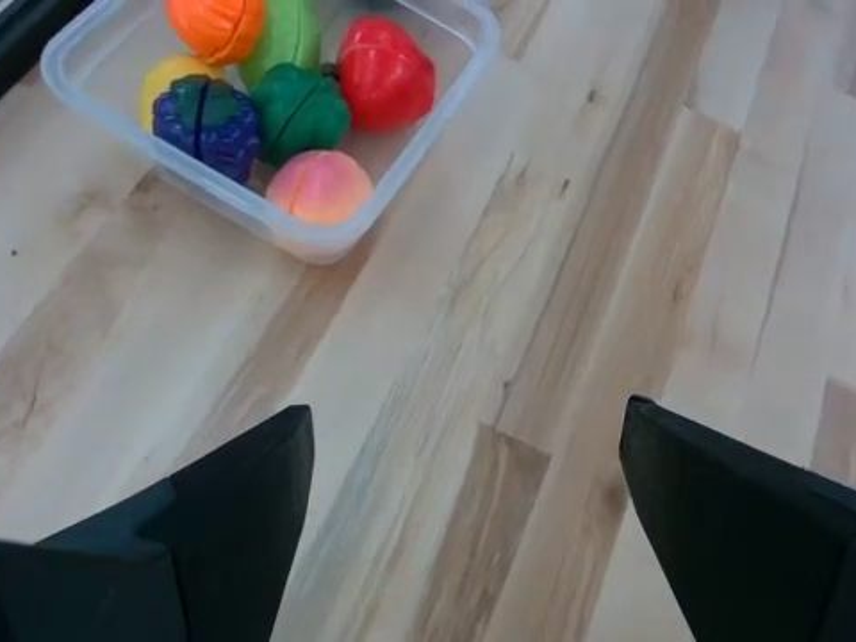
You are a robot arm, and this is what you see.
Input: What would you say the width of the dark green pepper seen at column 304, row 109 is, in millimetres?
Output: 42 mm.
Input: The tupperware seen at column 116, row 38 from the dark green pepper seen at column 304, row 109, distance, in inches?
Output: 3.8 in.
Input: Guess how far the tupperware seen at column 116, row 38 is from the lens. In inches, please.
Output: 11.0 in.
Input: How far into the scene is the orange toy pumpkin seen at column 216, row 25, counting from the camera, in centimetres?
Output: 27.6 cm.
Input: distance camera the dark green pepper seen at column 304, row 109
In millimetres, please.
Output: 280 mm.
